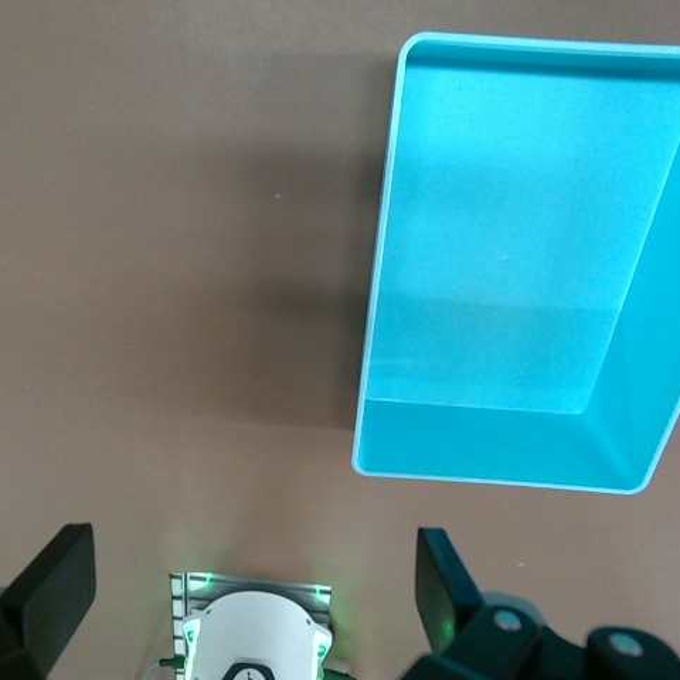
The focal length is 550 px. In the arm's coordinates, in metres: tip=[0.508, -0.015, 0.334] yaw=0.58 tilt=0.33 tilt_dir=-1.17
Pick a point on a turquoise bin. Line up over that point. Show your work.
Turquoise bin: pixel (563, 247)
Where the gripper would land: (303, 243)
Offset right in the image ≈ 0.217 m
Offset up in the image ≈ -0.001 m
Image right, in the arm's axes = (cos(yaw), sin(yaw)) = (cos(0.58), sin(0.58)) = (0.836, 0.548)
Image up, in the arm's axes = (-sin(yaw), cos(yaw)) = (-0.548, 0.836)
Move = offset right · image right + offset up · image up = 0.217 · (0.836, 0.548) + (-0.001) · (-0.548, 0.836) = (0.182, 0.118) m
Goal = tip + move = (0.508, -0.015) + (0.182, 0.118) = (0.690, 0.103) m
Distance to move = √(0.182² + 0.118²) = 0.217 m
Lined up to begin with (within 0.02 m)? 0.217 ≥ 0.02, so no
